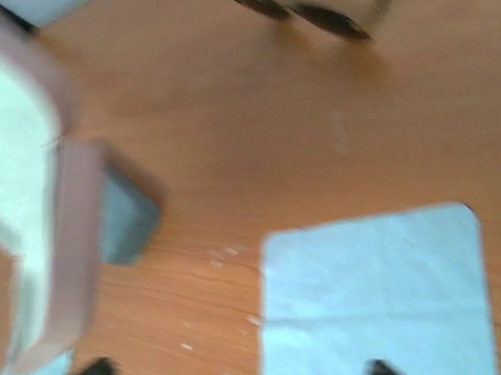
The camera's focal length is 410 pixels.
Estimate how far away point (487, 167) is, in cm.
22.9
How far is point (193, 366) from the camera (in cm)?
32.3
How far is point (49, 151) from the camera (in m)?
0.14
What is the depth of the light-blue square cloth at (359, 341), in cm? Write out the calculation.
Actual size ≈ 14.0 cm
Edge pixels: (263, 354), (490, 324)
Size in the image = √((490 − 263)² + (354 − 324)²) = 229 px
Distance from the camera = focal length × actual size ÷ size in the image = 410 × 14.0 ÷ 229 = 25.1 cm
